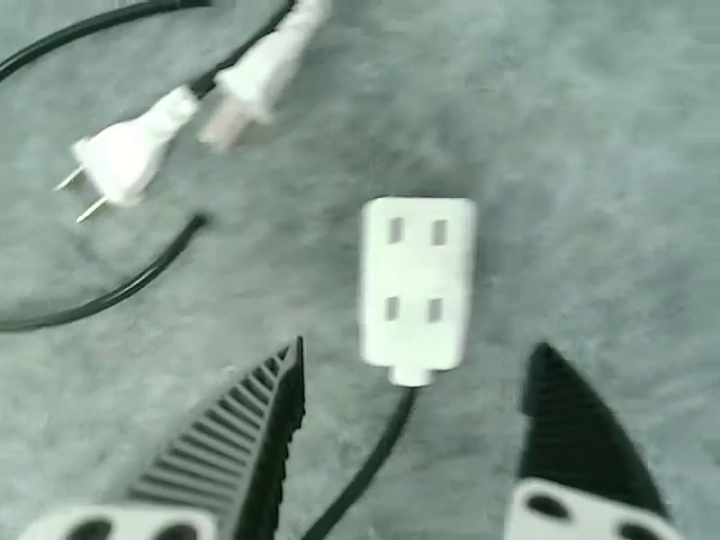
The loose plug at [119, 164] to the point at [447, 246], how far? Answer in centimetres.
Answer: 9.4
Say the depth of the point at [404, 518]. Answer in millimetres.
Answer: 156
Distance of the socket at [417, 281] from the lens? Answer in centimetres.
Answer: 14.5
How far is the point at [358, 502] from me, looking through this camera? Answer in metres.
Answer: 0.156
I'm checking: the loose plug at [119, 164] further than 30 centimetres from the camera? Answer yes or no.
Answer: No.
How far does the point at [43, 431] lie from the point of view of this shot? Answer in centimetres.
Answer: 16.5
